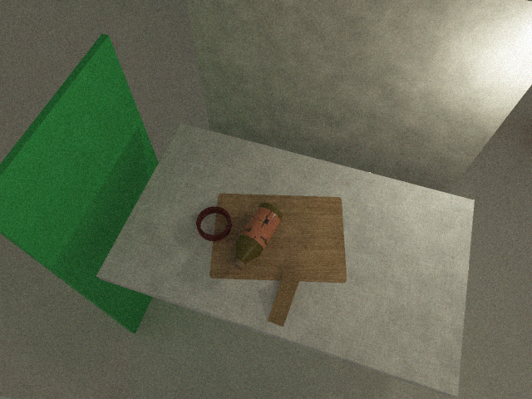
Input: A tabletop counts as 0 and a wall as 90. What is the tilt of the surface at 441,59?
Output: About 90 degrees.
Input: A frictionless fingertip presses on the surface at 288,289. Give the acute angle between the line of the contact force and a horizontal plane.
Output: About 74 degrees.
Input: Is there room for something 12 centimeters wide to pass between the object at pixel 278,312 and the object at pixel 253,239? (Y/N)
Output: N.
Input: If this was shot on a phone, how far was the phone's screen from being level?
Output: About 30 degrees.
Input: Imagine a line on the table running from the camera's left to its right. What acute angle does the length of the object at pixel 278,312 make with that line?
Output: About 69 degrees.
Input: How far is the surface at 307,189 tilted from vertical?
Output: About 90 degrees.
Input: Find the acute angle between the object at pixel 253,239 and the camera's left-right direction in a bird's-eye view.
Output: About 61 degrees.
